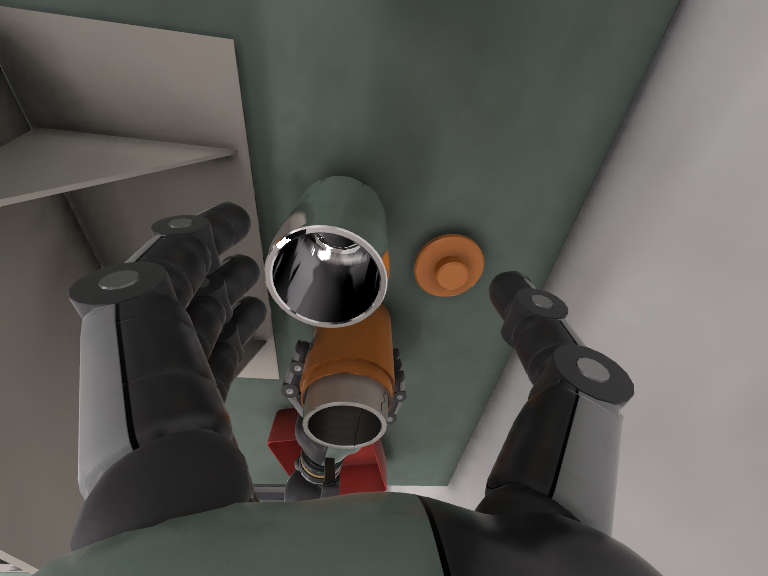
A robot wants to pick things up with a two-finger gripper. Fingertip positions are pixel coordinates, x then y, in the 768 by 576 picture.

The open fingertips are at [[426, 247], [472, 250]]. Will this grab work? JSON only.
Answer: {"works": false, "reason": "slips"}

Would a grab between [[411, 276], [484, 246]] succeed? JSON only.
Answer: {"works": true}

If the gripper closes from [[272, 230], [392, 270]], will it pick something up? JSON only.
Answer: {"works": true}

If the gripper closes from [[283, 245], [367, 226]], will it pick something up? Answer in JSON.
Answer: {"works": false, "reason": "too_narrow"}

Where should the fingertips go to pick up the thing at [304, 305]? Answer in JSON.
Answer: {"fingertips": [[269, 242], [390, 272]]}

